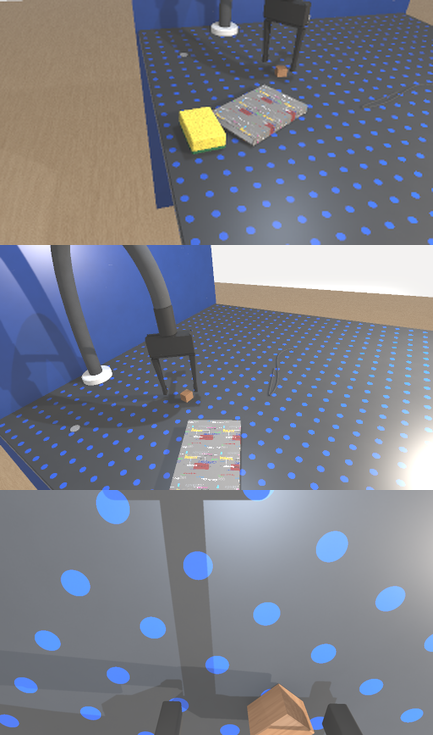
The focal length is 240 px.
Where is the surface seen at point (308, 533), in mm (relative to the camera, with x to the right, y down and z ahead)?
(38, -33, 100)

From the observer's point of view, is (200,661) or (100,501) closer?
(100,501)

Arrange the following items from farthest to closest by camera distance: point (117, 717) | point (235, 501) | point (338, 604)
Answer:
point (117, 717) → point (338, 604) → point (235, 501)

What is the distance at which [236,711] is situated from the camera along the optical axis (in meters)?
0.154

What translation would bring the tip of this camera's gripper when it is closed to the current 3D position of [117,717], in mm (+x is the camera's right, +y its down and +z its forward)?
(-83, 15, 30)

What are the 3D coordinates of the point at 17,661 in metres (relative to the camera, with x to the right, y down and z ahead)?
(-0.111, 0.027, 0.136)

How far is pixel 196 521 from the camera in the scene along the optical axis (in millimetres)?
99

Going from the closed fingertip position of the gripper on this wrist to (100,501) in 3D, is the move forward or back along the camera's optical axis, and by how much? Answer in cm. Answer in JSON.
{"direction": "back", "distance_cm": 3.3}

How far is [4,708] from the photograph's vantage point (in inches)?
6.13

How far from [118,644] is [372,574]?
12.8cm

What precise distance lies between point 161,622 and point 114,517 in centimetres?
5.1

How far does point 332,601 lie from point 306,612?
0.49 inches

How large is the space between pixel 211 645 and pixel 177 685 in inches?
1.39

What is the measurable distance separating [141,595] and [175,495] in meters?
0.047

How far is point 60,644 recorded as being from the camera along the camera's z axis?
13.0cm

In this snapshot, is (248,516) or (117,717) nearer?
(248,516)

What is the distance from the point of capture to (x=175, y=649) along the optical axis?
0.429 ft

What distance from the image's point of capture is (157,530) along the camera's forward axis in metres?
0.101

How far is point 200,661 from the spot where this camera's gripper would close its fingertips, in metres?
0.039

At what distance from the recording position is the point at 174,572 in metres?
0.110

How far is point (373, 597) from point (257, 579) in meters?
0.056

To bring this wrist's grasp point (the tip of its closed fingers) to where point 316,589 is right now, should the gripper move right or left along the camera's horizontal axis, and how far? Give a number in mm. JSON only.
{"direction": "right", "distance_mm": 27}

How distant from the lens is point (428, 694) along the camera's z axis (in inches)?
5.69

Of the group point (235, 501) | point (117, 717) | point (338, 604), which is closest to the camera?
point (235, 501)

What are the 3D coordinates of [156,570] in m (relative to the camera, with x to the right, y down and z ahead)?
(-0.027, -0.019, 0.109)

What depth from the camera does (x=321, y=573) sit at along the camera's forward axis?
109mm
